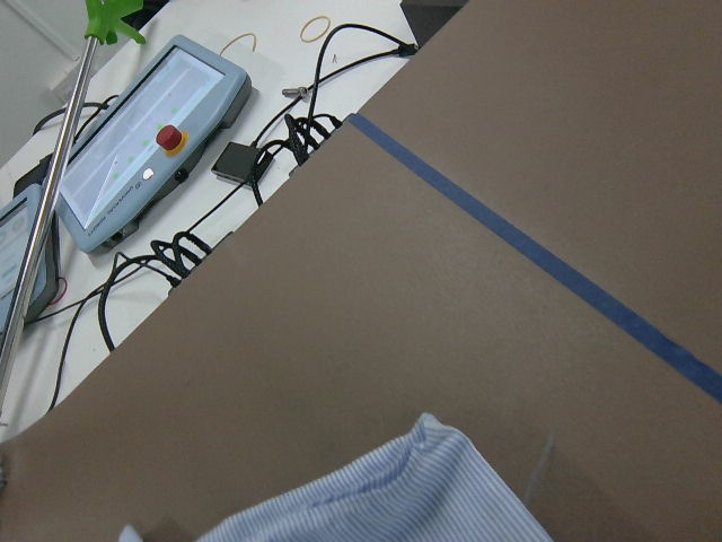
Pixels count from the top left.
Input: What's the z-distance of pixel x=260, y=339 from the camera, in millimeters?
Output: Roughly 346 mm.
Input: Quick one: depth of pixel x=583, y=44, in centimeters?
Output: Somewhere near 33.9 cm.
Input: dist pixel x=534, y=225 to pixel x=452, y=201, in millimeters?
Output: Roughly 55 mm.
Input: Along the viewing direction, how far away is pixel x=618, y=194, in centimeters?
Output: Maybe 28.2 cm.
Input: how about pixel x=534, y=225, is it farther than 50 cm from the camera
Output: No
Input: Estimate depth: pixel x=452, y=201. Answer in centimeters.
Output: 32.8 cm or so.
